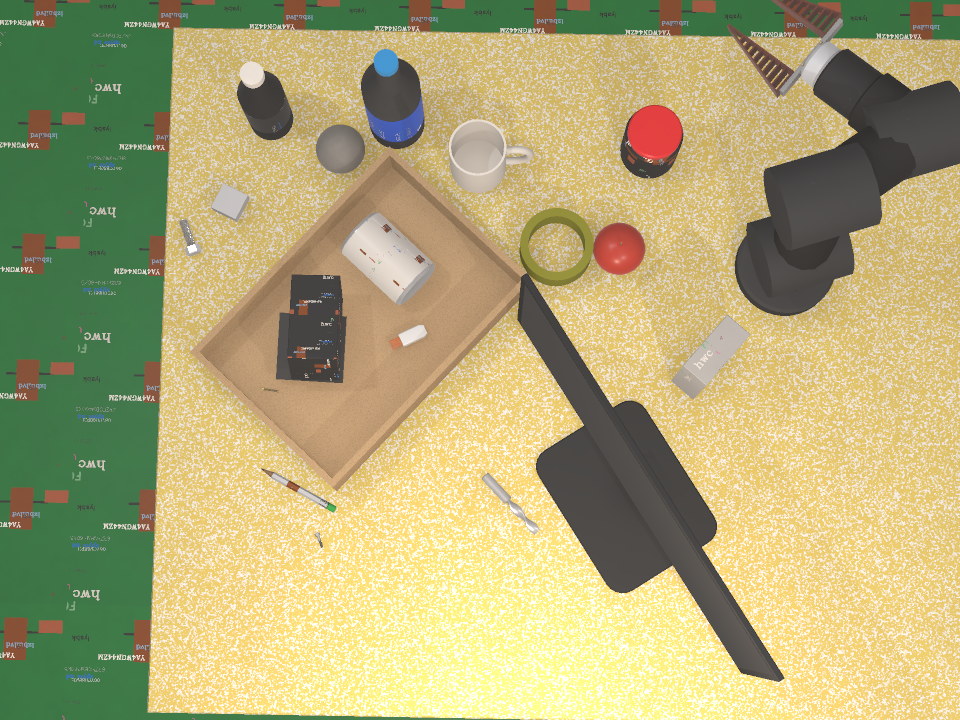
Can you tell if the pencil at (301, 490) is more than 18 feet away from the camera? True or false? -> False
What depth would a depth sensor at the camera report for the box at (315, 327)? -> 8.4 feet
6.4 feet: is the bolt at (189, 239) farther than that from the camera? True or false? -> True
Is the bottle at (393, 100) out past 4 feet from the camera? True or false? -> True
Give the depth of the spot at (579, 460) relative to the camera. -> 8.7 feet
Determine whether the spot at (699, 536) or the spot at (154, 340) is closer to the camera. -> The spot at (699, 536)
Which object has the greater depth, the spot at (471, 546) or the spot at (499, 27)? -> The spot at (499, 27)
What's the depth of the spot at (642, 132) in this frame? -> 8.5 feet
